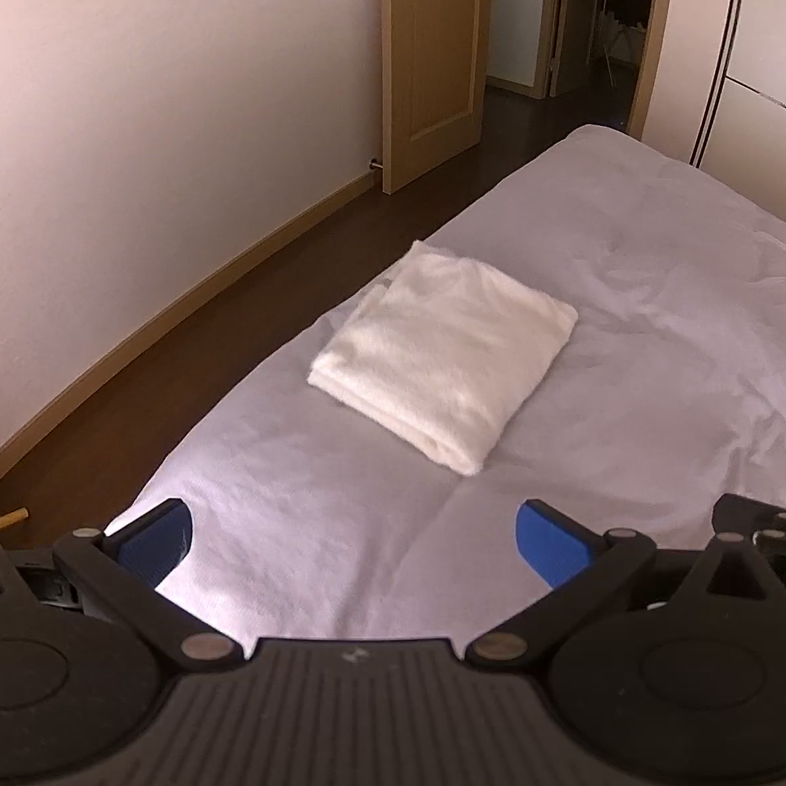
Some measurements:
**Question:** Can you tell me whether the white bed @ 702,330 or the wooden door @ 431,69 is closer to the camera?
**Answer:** The white bed.

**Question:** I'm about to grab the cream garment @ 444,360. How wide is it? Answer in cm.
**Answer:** 22.5 cm.

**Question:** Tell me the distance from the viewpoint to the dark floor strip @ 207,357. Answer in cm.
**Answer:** 135.0 cm.

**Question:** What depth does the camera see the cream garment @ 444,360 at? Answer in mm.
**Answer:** 528 mm.

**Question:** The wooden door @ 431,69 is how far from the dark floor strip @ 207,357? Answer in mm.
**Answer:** 1302 mm.

